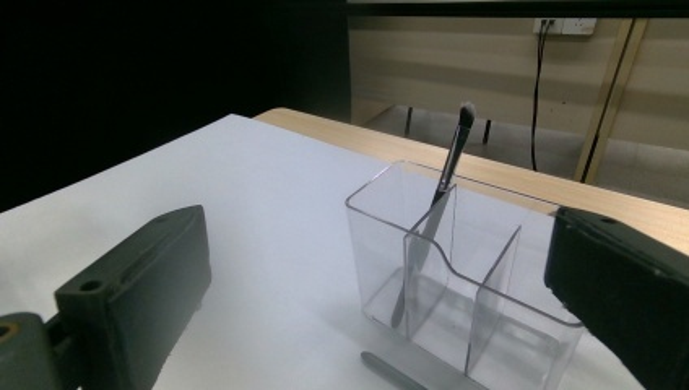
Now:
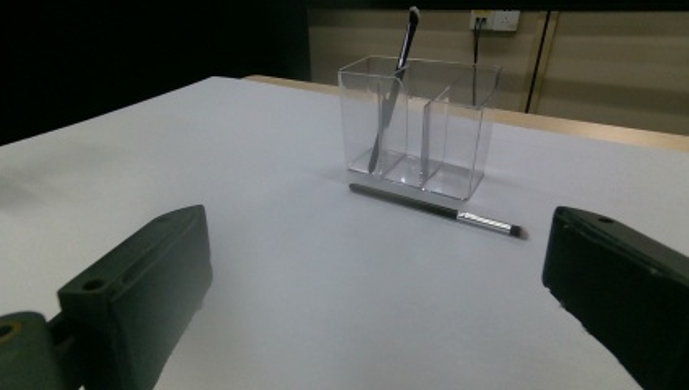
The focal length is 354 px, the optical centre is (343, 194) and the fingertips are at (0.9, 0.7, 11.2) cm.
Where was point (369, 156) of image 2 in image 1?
[395, 296]
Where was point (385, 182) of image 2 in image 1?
[413, 348]
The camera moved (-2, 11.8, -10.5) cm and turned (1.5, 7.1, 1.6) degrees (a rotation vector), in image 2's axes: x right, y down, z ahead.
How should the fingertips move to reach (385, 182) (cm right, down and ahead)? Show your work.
In image 1: (413, 348)
Lens distortion: small
With the camera's turn undone = (413, 348) rotated by (-1.5, -7.1, -1.6) degrees = (373, 355)
Parallax in y = 355 - 182 = 173 px
Pixels from centre = 355 - 194 = 161 px
Depth = (focal length · move down - pixels from centre · move ahead) / parallax = (354 · 11.8 - 161 · (-10.5)) / 173 = (4177.2 - (-1690.5)) / 173 = 5867.7 / 173 = 33.9 cm
Right of the camera = (x - centre x) · depth / focal length = (385 - 343) · 33.9 / 354 = 4.0 cm
Down from the camera = (y - centre y) · depth / focal length = (182 - 194) · 33.9 / 354 = -1.1 cm
Offset = (right, down, depth) - fingertips = (4.0, -1.1, 33.9) - (0.9, 0.7, 11.2) = (3.1, -1.8, 22.7) cm
Between the fingers? no
